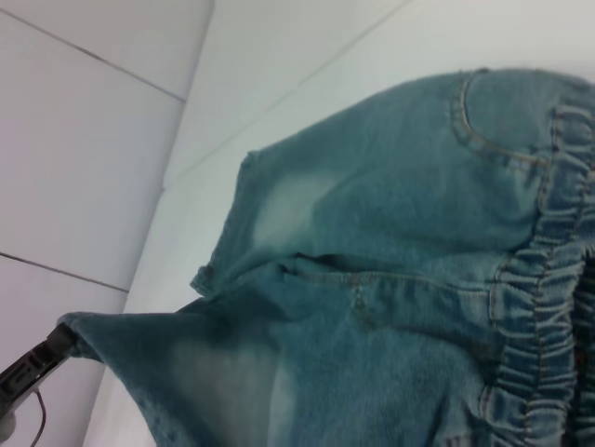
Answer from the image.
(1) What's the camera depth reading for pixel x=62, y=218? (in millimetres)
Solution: Pixel x=62, y=218 sits about 983 mm away.
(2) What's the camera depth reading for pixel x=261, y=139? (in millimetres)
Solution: Pixel x=261, y=139 sits about 704 mm away.
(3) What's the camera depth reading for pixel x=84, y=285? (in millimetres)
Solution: Pixel x=84, y=285 sits about 988 mm away.
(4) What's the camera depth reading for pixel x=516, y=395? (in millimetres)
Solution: Pixel x=516, y=395 sits about 268 mm away.
